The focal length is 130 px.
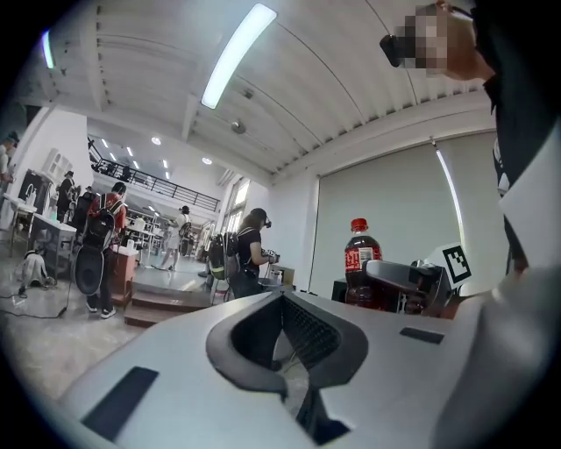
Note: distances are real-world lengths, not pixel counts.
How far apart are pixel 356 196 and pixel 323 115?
45.52 inches

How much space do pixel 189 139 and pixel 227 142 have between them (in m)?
0.676

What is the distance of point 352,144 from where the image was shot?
4.973ft

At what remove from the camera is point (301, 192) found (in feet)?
7.027

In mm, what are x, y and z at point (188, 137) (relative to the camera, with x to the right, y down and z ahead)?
(-1599, -1523, 1782)

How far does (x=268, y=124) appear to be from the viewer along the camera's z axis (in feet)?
5.459

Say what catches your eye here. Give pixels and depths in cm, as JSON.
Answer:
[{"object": "bottle", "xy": [358, 263], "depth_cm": 16.4}]

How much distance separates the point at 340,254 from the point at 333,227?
1.265 feet

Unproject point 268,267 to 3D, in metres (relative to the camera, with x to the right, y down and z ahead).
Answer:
(-0.211, 0.739, 2.228)

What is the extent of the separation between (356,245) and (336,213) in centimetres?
172.3

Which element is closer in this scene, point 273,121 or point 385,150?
point 385,150

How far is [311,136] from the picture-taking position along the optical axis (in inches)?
69.07

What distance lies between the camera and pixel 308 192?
201.4 cm

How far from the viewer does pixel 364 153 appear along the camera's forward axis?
4.894 ft

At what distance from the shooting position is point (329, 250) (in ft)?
5.565

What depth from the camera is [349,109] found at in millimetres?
1209

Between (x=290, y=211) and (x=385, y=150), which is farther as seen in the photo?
(x=290, y=211)

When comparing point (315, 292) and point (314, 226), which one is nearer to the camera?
point (315, 292)
